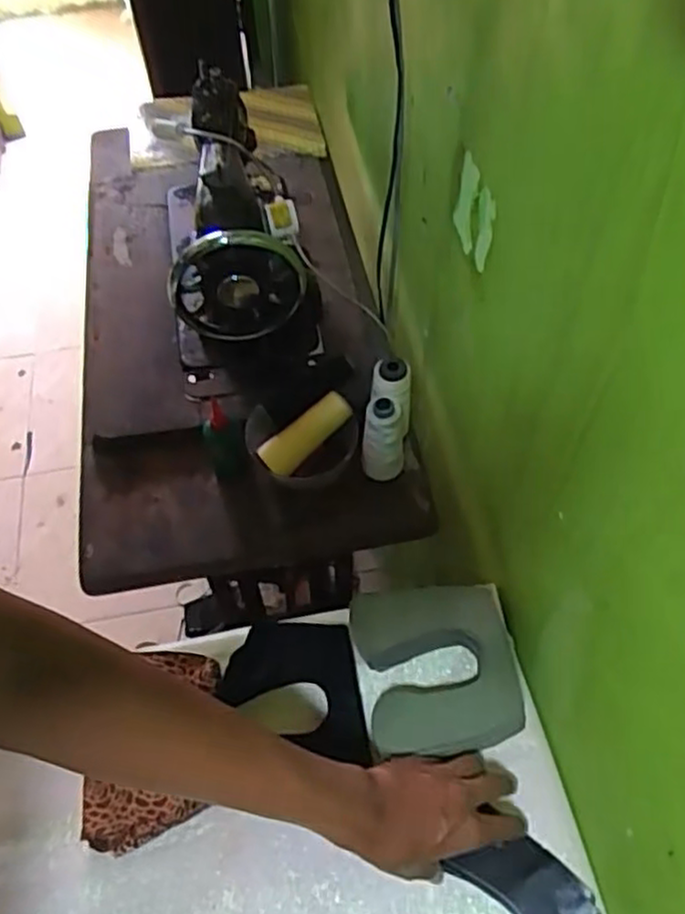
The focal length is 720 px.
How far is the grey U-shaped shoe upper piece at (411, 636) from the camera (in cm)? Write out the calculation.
Opposite edges: (353, 644), (513, 644)
True span ≈ 14.4 cm
Span in pixels = 513 − 353 = 160 px
Distance = focal length × true span ÷ span in pixels = 720 × 14.4 ÷ 160 = 64.8 cm
